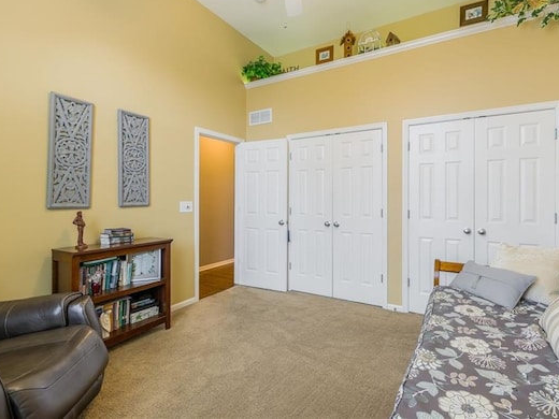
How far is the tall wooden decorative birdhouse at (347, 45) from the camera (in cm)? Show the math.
Opposite edges: (350, 30), (344, 57)
Actual span ≈ 35.4 cm
Apparent span = √((350 − 344)² + (57 − 30)²) = 28 px
Focal length ≈ 300 px
Depth = focal length × actual span ÷ apparent span = 300 × 35.4 ÷ 28 = 379.3 cm
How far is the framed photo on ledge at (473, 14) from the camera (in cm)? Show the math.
Opposite edges: (459, 16), (488, 9)
Actual span ≈ 31.7 cm
Apparent span = √((488 − 459)² + (16 − 9)²) = 30 px
Depth = focal length × actual span ÷ apparent span = 300 × 31.7 ÷ 30 = 317.0 cm
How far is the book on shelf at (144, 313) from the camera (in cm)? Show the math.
Opposite edges: (129, 319), (159, 310)
Actual span ≈ 28.0 cm
Apparent span = √((159 − 129)² + (319 − 310)²) = 31 px
Depth = focal length × actual span ÷ apparent span = 300 × 28.0 ÷ 31 = 271.0 cm
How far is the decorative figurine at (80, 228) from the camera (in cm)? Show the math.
Opposite edges: (77, 211), (82, 249)
Actual span ≈ 29.9 cm
Apparent span = √((82 − 77)² + (249 − 211)²) = 38 px
Depth = focal length × actual span ÷ apparent span = 300 × 29.9 ÷ 38 = 236.1 cm
